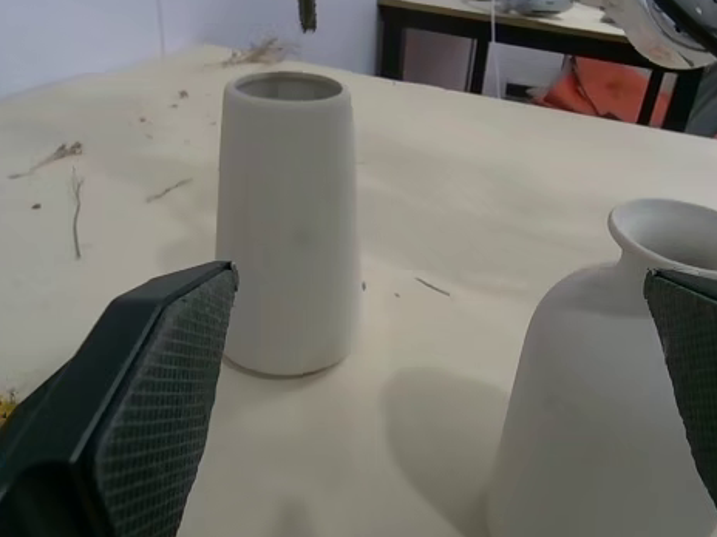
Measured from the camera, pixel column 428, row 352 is 0.306 m away.
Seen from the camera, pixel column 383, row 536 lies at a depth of 0.220 m.
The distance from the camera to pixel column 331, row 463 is 0.247 m.
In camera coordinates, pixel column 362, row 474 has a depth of 0.243 m.
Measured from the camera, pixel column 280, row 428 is 0.263 m away.
